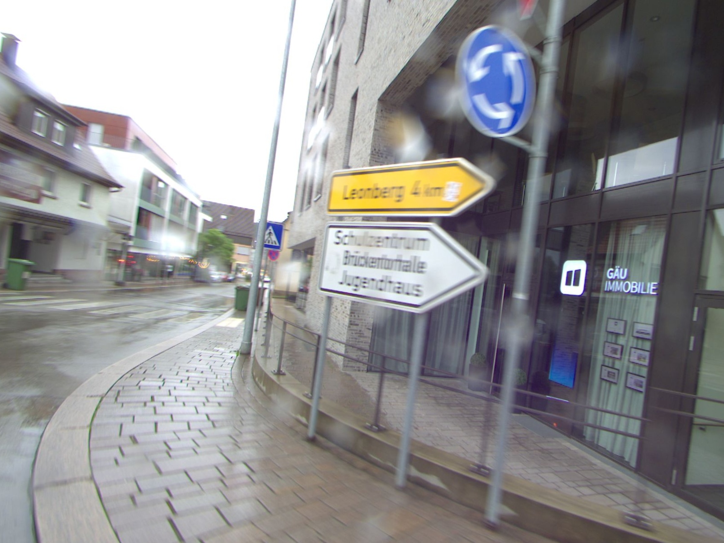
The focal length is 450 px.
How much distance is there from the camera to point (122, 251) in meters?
34.3

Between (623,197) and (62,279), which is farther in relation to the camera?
(62,279)

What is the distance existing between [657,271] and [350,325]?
6.08 meters

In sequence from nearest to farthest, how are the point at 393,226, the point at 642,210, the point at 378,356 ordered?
the point at 393,226 → the point at 642,210 → the point at 378,356

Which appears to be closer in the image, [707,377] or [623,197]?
[707,377]

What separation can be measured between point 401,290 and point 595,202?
18.2 ft

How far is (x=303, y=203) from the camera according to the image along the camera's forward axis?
25163 millimetres

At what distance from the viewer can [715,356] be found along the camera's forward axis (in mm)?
5557

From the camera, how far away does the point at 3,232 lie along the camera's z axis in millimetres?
19368

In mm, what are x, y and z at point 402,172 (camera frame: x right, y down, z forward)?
(327, -759, 3572)

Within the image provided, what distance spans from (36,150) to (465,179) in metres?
22.5

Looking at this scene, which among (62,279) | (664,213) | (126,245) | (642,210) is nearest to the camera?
(664,213)

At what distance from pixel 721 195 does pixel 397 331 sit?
692 centimetres

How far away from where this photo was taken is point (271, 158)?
27.7 ft

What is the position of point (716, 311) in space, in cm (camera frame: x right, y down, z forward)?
(465, 50, 557)

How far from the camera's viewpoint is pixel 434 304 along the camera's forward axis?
3.20m

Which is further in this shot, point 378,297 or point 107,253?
point 107,253

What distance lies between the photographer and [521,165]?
9.29ft

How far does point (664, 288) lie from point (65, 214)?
26317 millimetres

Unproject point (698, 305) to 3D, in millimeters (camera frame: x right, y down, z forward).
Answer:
(4253, 416, 5368)

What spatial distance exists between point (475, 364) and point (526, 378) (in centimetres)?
164

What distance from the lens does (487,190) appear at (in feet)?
9.84

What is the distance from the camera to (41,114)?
2176cm
